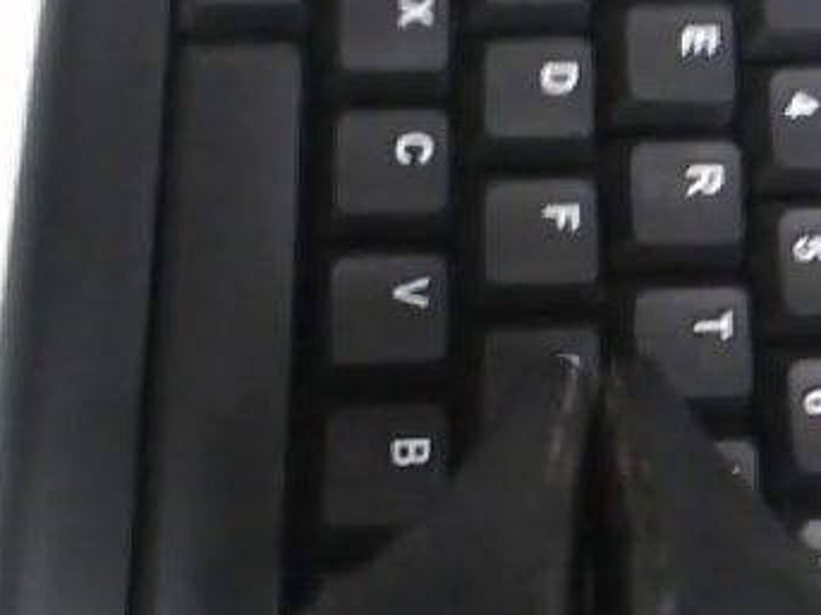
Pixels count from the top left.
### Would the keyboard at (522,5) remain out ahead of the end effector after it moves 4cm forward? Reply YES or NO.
YES

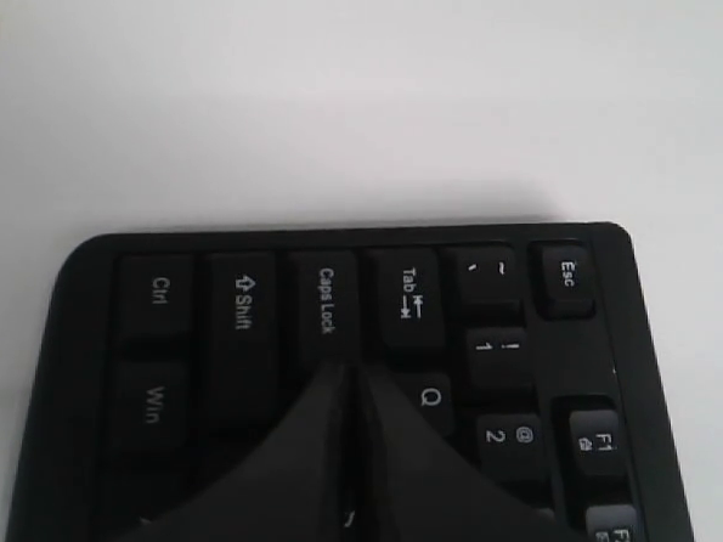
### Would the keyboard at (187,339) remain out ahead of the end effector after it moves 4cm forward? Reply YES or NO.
NO

